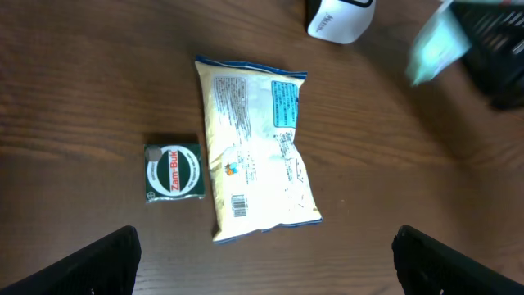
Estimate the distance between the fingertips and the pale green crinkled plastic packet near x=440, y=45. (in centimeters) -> 23.3cm
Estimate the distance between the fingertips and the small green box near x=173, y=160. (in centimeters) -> 22.4cm
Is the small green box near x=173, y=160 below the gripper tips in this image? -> no
